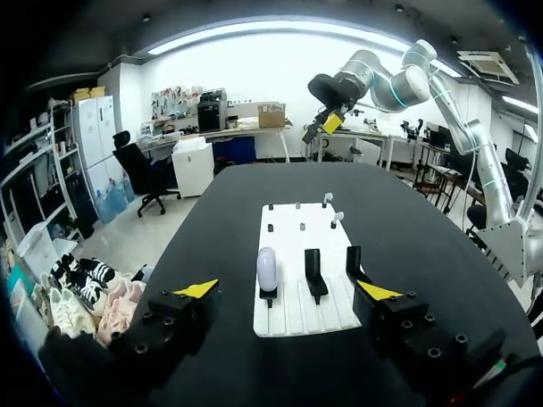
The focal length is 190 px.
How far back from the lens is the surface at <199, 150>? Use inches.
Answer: Roughly 81 in
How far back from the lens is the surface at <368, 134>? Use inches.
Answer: Roughly 83 in
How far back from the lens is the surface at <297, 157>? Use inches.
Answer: Roughly 125 in
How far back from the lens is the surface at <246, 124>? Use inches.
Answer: Roughly 98 in
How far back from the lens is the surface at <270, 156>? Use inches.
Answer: Roughly 126 in
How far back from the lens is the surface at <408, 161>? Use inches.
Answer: Roughly 120 in
